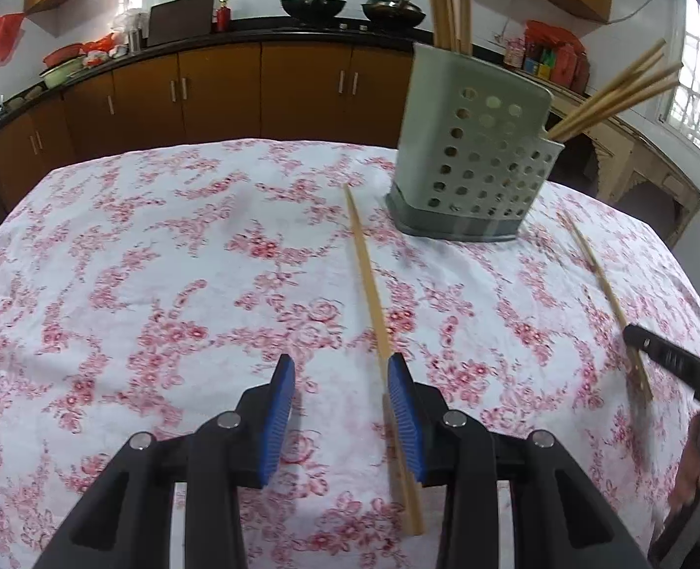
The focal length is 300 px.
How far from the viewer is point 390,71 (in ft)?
3.513

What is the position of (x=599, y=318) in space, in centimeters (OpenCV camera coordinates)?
(22.3, 2.9, 20.3)

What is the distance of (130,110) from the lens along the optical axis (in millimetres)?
991

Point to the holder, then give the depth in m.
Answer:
(477, 164), 0.191 m

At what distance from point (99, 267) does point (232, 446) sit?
198 millimetres

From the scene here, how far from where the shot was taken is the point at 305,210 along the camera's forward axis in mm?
242

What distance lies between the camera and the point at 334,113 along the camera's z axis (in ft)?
3.966

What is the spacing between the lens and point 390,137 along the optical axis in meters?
1.315

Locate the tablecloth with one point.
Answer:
(146, 273)

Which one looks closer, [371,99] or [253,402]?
[253,402]

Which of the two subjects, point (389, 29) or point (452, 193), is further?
point (389, 29)

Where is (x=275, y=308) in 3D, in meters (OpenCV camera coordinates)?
(-0.043, 0.014, 0.173)

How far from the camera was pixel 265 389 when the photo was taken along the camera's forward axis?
95 millimetres

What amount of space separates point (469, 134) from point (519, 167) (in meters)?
0.054

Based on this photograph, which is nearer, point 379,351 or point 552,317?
point 379,351

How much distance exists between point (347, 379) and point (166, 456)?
99 mm

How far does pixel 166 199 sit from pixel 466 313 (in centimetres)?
26.9

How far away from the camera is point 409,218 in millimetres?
232

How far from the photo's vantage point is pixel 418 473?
0.221 ft
